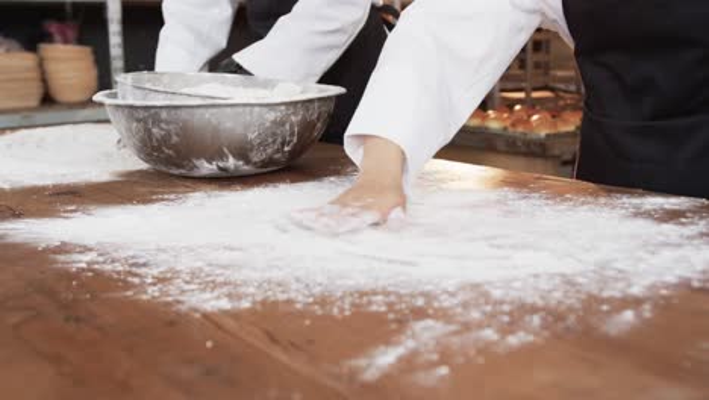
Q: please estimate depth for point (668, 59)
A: 5.7ft.
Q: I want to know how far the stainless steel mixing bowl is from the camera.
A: 5.8ft.
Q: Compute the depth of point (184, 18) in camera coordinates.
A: 8.2ft.
